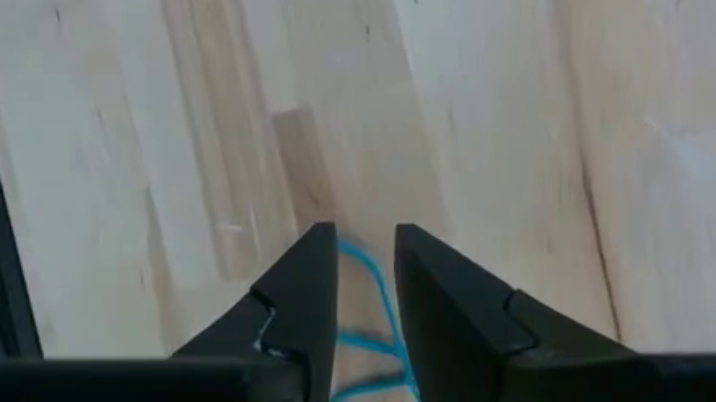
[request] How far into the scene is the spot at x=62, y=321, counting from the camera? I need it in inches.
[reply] 6.9 in
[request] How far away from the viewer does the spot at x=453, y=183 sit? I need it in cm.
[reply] 15.5 cm
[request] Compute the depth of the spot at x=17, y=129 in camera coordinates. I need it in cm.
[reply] 16.9 cm
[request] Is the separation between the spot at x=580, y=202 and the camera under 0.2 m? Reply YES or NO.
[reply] YES
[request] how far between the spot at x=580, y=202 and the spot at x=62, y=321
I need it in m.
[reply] 0.168 m
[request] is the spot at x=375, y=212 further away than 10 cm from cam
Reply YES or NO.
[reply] YES
